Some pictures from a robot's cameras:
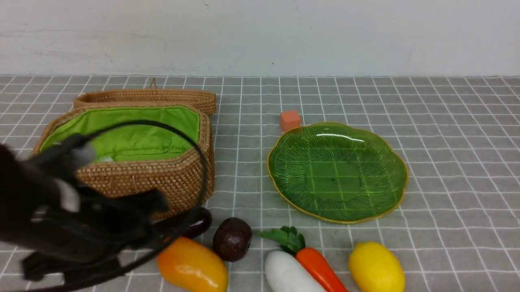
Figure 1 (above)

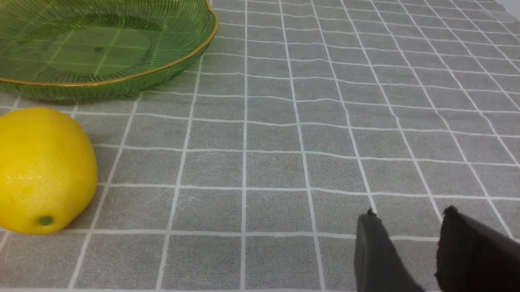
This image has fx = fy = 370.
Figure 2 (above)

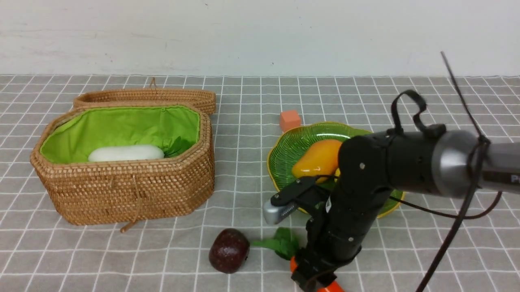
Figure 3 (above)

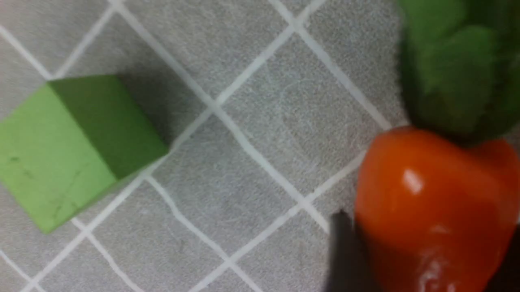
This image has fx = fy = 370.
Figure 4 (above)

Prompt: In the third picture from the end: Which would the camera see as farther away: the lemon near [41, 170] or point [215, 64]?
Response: point [215, 64]

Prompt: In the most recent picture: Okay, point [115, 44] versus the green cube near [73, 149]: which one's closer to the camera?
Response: the green cube near [73, 149]

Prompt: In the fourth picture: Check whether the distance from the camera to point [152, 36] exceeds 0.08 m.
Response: yep

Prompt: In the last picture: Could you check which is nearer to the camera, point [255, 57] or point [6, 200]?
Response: point [255, 57]

